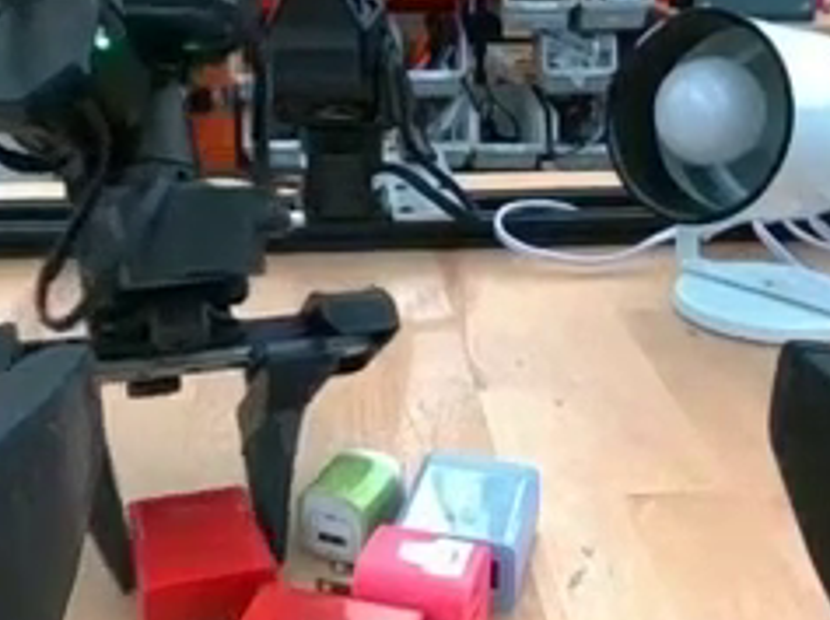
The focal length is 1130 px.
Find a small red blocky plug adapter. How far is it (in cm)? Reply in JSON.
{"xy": [425, 572], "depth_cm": 35.2}
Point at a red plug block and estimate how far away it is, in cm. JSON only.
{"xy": [204, 569], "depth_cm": 37.1}
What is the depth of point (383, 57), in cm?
72.5
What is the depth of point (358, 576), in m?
0.36
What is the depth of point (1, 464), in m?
0.08
